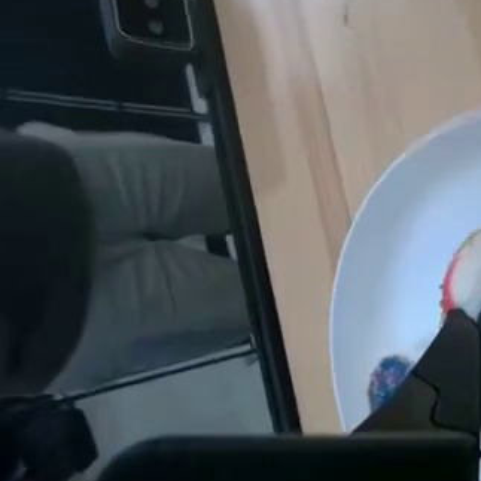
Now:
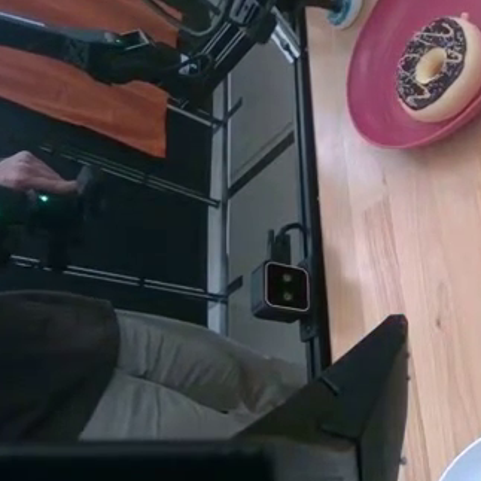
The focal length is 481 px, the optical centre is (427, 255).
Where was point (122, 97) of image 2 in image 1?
out of view
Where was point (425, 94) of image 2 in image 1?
out of view
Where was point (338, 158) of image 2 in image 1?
out of view
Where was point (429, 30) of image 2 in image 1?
out of view
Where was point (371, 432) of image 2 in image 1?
on the gripper
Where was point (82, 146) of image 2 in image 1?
out of view
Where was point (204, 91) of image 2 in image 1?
out of view
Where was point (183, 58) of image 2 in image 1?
out of view
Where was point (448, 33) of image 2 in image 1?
out of view
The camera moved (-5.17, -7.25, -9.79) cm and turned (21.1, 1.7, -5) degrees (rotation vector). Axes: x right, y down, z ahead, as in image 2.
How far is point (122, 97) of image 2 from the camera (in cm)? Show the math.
In image 1: out of view, so can't triangulate
Depth by eye: about 187.6 cm
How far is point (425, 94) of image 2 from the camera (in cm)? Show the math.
In image 1: out of view, so can't triangulate
Depth by eye: about 37.6 cm
